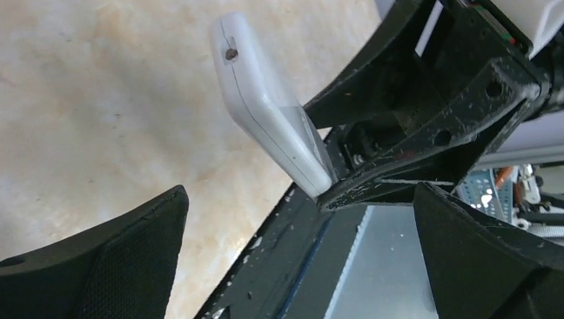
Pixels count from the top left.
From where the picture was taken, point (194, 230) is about 253 mm away.
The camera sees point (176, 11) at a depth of 262 mm.
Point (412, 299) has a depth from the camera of 582 mm.
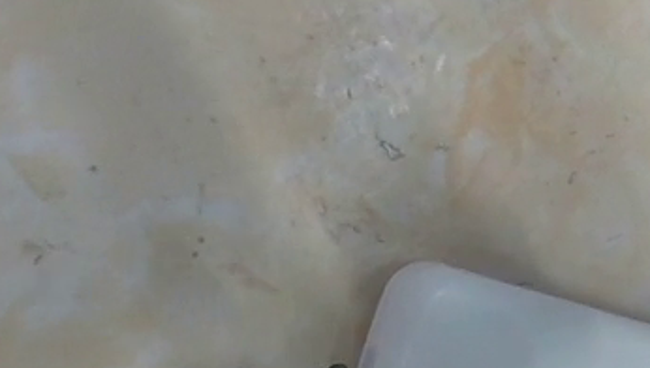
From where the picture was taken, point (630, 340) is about 177 mm away.
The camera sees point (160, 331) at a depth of 164 mm.
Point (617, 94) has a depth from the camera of 192 mm.
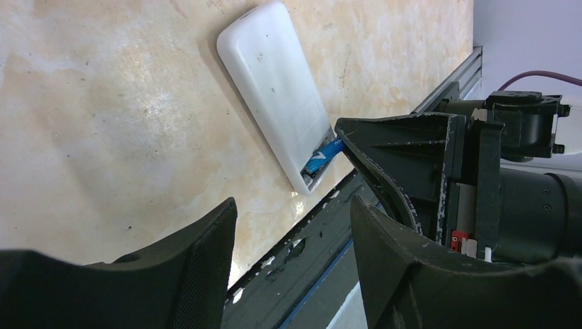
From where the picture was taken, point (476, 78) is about 649 mm away.
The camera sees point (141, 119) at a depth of 144 mm.
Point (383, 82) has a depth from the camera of 329 mm.
